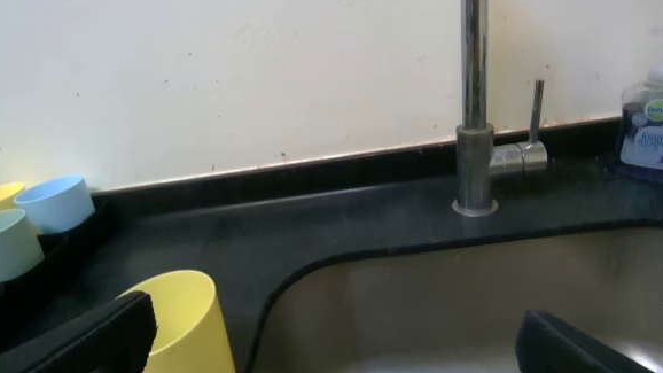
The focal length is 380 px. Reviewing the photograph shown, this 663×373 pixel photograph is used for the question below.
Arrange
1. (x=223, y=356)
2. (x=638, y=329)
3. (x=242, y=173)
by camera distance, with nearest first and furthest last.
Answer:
(x=223, y=356), (x=638, y=329), (x=242, y=173)

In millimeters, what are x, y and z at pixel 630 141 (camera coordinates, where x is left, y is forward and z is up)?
(-344, 425, 52)

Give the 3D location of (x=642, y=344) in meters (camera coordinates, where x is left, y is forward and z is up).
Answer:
(-0.310, 0.367, -0.158)

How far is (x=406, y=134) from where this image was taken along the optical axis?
1.630 feet

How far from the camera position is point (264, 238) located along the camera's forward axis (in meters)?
0.45

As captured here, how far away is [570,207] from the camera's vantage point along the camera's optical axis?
394 mm

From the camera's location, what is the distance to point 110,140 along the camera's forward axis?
0.51 metres

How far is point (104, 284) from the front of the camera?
0.42m

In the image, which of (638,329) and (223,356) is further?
(638,329)

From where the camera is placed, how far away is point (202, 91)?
0.48 metres

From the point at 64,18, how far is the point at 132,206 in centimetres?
24.7

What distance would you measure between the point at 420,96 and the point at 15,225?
18.85 inches

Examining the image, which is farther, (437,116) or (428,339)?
(437,116)

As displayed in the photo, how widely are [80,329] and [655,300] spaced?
18.42 inches

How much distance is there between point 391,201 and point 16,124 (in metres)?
0.51

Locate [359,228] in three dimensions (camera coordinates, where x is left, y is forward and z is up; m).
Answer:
(-0.032, 0.428, -0.048)

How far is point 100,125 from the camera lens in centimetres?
50.4

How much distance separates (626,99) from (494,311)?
287mm

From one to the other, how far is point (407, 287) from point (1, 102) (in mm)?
564

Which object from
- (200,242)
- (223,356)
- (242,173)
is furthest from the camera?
(242,173)

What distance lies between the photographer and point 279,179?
51.7 cm

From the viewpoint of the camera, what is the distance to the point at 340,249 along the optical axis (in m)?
0.40
